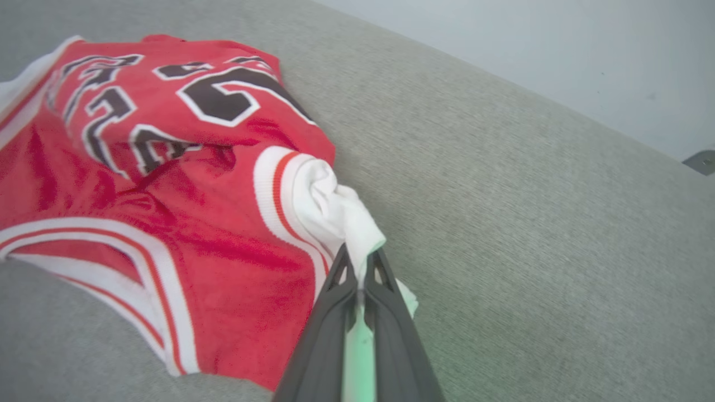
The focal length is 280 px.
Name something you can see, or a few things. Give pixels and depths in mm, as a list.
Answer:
- garment [224,252]: 151 mm

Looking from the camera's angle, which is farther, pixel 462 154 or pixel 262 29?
pixel 262 29

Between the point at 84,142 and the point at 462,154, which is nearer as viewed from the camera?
the point at 84,142

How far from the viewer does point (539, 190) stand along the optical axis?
0.198m

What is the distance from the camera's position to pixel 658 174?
0.216 metres

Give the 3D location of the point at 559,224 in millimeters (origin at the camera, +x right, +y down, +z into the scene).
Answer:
(140, 16, 186)

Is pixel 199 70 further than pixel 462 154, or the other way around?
pixel 462 154

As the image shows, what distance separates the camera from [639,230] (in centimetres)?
19.0

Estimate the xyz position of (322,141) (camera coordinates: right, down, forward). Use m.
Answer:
(-0.018, -0.032, 0.147)

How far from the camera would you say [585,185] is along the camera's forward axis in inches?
8.01

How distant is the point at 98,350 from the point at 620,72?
0.548m

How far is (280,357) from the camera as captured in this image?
0.141 metres

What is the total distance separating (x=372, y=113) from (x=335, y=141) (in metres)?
0.040

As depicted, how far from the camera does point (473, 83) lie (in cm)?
25.0

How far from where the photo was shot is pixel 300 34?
0.269 meters

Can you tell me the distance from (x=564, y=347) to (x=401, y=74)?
23.2cm

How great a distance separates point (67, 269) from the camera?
0.157m

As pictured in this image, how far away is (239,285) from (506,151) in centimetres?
20.8
